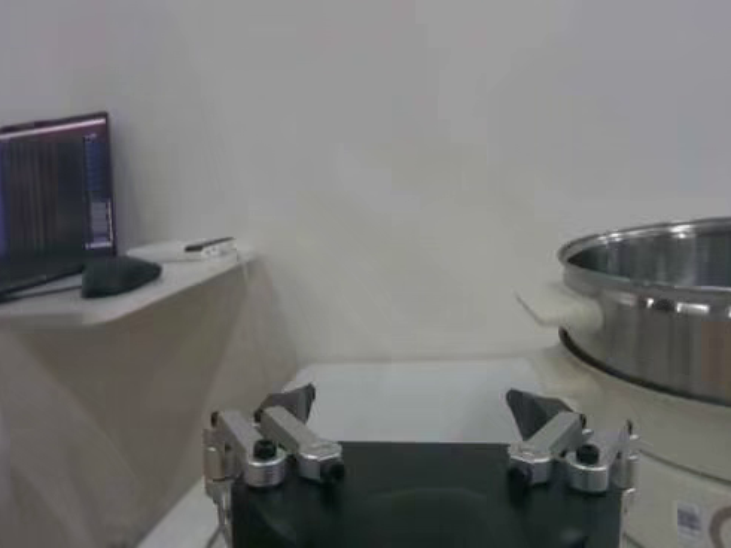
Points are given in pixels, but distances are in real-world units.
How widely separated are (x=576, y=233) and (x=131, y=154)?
0.772m

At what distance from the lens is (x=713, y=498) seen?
1.011 feet

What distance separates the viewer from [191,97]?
85.3 cm

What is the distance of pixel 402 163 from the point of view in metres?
0.761

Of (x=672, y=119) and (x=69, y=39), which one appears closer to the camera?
(x=672, y=119)

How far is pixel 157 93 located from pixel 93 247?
0.299 meters

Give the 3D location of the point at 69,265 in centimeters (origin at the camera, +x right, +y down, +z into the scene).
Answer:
(-47.9, -1.3, 81.8)

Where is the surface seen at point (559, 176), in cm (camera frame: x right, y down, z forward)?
(28.1, -14.1, 69.9)

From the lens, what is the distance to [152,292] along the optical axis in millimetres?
620

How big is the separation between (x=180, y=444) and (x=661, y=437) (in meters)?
0.875

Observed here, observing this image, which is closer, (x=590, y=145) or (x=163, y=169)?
(x=590, y=145)

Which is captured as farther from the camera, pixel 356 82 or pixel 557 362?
pixel 356 82

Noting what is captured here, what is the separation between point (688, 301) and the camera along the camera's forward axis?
0.956 ft

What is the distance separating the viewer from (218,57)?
0.827 m

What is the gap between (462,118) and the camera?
72.4 centimetres

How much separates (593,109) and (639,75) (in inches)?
2.74

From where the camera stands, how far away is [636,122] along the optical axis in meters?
0.657
